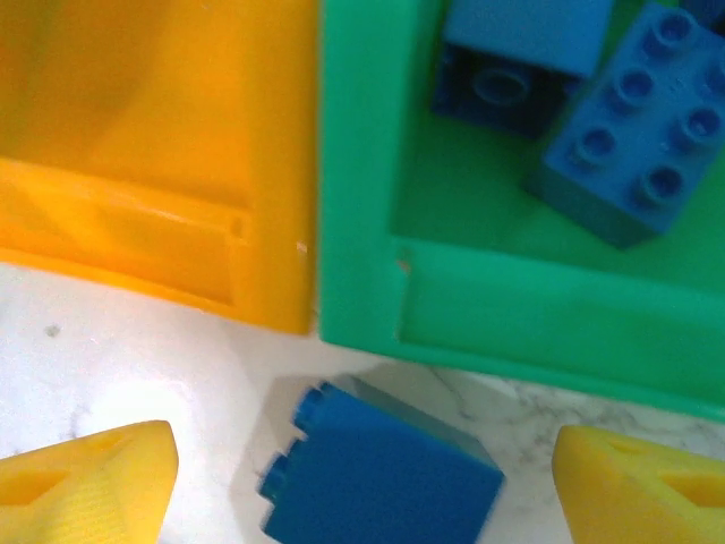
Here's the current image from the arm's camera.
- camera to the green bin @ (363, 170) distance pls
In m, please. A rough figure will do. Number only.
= 0.06
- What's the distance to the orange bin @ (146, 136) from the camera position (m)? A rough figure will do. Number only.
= 0.13
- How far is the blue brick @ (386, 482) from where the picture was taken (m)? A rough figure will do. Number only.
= 0.09
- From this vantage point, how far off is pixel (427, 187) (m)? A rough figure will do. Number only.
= 0.12
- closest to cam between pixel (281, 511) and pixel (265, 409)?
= pixel (281, 511)
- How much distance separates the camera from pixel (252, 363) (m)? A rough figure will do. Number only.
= 0.12
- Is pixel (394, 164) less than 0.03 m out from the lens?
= no
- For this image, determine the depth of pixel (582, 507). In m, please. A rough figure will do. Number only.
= 0.08
